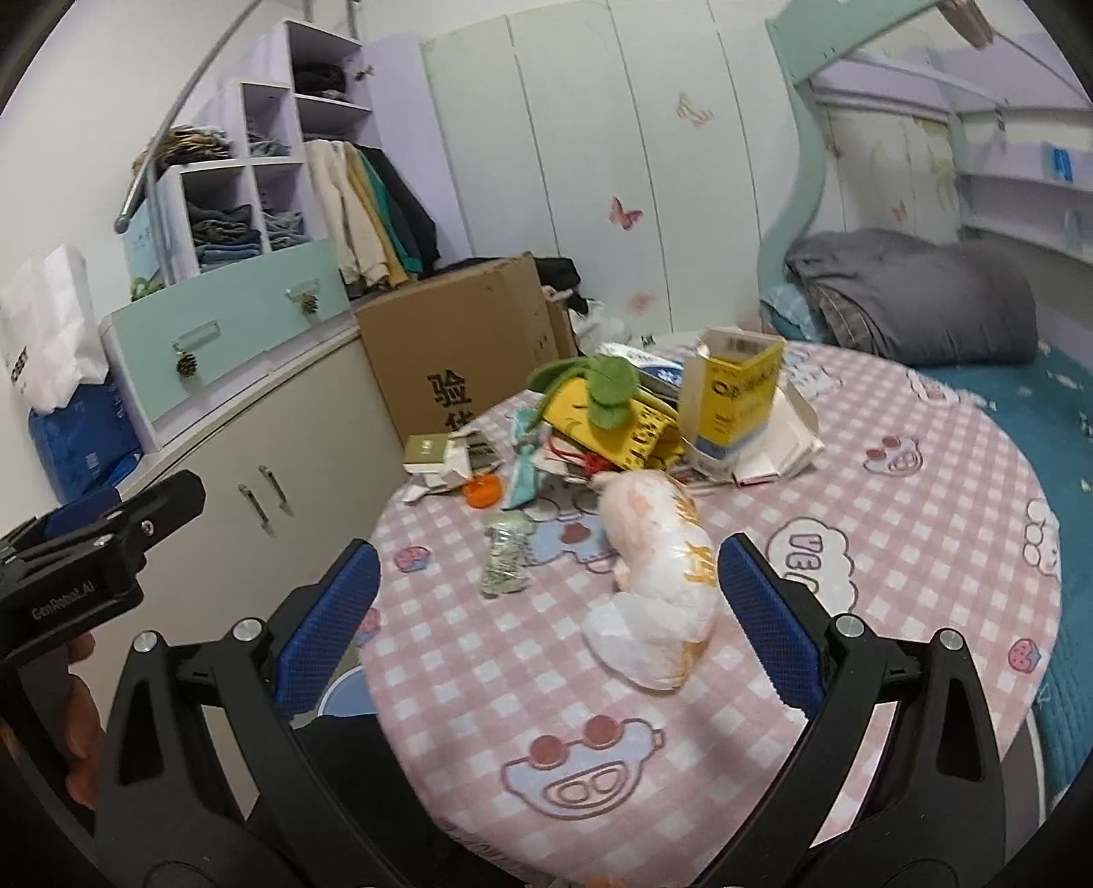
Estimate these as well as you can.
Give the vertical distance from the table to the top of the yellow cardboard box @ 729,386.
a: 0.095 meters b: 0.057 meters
a
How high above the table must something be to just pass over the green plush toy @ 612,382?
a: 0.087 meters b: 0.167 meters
a
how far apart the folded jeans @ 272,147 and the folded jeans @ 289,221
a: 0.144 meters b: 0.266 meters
b
